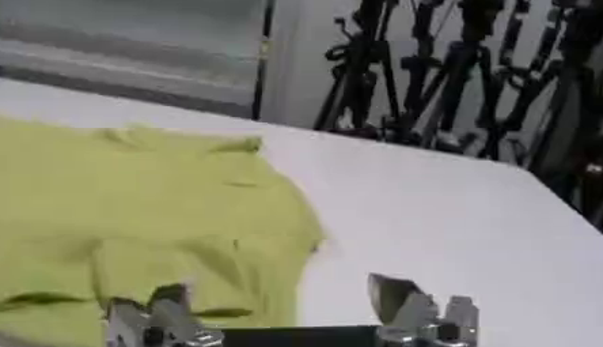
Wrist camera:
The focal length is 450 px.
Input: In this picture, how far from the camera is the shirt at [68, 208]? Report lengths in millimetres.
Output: 340 mm
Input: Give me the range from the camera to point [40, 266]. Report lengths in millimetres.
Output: 269 mm
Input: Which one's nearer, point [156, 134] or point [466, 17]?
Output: point [156, 134]
